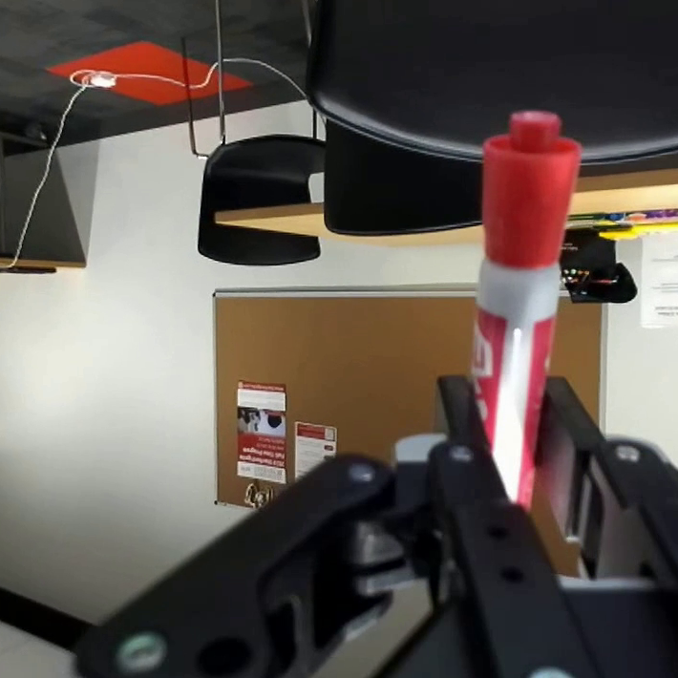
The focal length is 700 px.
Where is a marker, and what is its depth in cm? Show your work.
Pixel: (521, 287)
Edges: (476, 302), (557, 313)
Size in pixels = sqrt((557 - 476)**2 + (313 - 302)**2) = 82 px
Physical size ~ 1.7 cm
Depth = focal length * physical size / size in pixels = 700 * 1.7 / 82 = 14.5 cm
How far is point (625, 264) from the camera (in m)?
2.120
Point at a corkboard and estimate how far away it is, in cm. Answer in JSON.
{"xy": [329, 362], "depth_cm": 293.9}
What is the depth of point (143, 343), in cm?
356.6
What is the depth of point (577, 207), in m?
1.591
